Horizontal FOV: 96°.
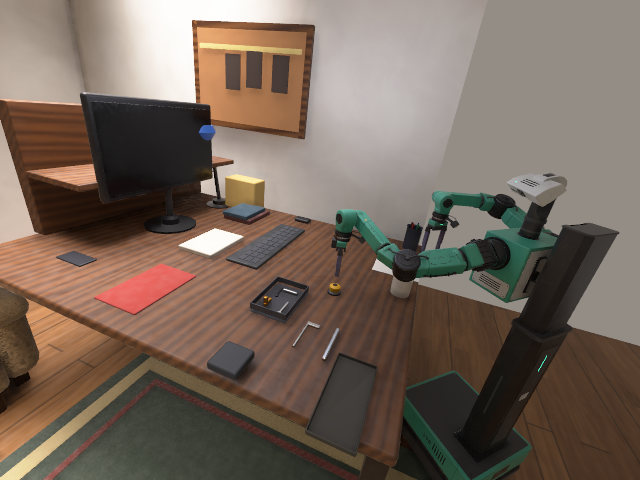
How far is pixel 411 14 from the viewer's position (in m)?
1.627

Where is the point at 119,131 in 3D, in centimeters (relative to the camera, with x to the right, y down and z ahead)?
(-89.5, -48.5, 129.4)

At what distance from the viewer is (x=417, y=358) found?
1.986m

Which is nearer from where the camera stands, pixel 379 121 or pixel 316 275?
pixel 316 275

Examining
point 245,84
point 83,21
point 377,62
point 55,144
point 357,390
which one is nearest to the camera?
point 357,390

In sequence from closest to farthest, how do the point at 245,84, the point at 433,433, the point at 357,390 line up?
1. the point at 357,390
2. the point at 433,433
3. the point at 245,84

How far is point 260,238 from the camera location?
5.451ft

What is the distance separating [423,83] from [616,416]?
2.309 m

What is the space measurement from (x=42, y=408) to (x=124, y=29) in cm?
264.9

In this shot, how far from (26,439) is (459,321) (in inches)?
107.08

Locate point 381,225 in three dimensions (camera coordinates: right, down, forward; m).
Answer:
(0.447, -0.105, 2.107)

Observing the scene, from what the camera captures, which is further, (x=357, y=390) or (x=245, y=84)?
(x=245, y=84)

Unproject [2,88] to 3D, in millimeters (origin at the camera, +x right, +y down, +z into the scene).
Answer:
(-2365, -1128, 2158)

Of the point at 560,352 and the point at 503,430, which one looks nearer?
the point at 503,430

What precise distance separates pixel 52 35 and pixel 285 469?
3.512m

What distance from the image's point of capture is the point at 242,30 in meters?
1.907

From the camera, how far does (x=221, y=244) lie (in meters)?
1.514

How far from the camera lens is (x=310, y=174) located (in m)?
2.165

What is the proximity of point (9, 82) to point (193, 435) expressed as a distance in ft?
9.378

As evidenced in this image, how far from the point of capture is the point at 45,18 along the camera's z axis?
2286 mm

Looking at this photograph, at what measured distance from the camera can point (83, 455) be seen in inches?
48.35

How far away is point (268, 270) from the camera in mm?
1385

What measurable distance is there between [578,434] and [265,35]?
9.836 ft
